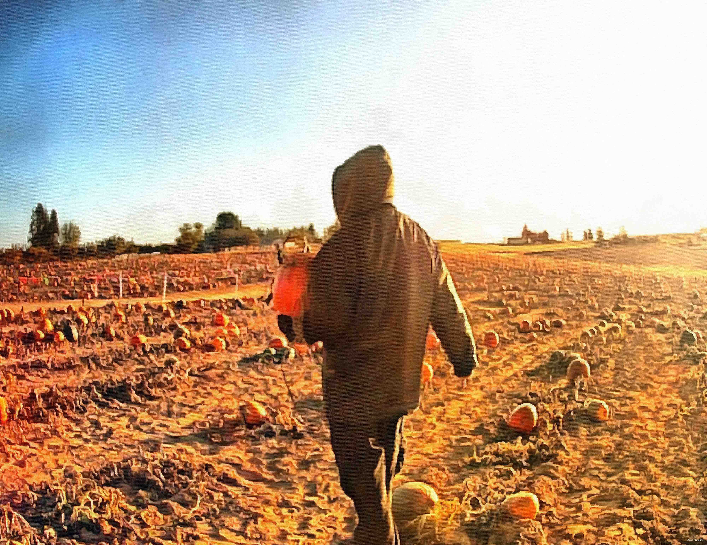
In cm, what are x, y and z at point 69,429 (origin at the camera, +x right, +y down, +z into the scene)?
(-167, 92, 362)

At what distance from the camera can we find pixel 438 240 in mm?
3219

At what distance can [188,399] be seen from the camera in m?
3.86

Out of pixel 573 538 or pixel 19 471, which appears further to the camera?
pixel 19 471

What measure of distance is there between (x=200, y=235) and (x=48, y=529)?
1.65m

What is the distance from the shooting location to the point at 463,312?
224 centimetres

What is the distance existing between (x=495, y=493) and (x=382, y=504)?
1159 millimetres

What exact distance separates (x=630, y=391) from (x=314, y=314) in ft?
9.57

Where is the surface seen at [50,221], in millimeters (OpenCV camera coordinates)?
(-1843, -313, 3754)

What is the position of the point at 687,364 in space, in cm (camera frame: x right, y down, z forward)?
(218, 60, 402)

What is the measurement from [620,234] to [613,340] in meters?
0.76

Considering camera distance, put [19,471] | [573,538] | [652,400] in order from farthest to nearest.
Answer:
1. [652,400]
2. [19,471]
3. [573,538]

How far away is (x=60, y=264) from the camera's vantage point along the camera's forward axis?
3.86 m

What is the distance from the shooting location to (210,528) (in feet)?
9.31

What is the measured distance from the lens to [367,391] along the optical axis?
208 cm

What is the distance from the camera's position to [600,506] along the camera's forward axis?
298 centimetres

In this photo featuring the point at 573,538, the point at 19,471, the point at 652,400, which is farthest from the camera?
the point at 652,400

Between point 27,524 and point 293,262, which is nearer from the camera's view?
point 293,262

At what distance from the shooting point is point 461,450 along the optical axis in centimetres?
345

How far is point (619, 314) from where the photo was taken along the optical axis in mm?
4047

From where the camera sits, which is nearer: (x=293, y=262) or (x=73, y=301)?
(x=293, y=262)

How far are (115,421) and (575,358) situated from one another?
2942mm

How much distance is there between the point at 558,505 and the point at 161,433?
2156 mm
